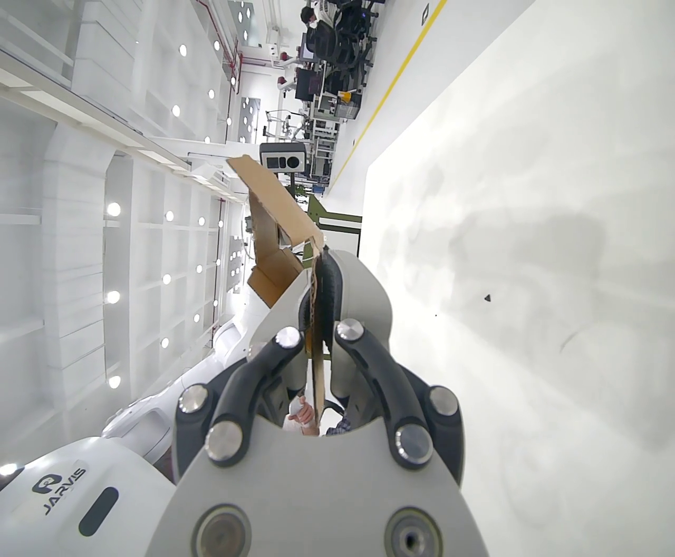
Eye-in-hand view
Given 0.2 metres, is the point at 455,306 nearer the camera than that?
no
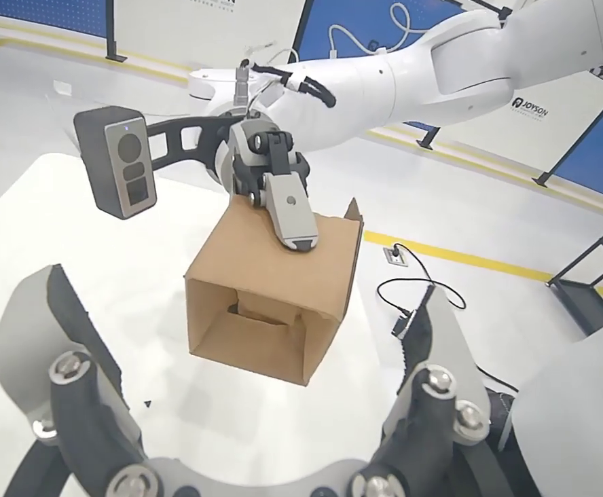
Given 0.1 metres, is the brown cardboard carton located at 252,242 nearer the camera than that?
no
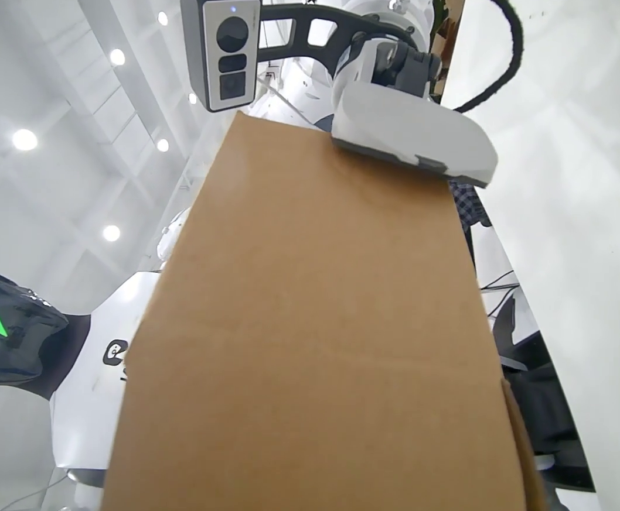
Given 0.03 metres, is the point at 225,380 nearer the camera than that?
no
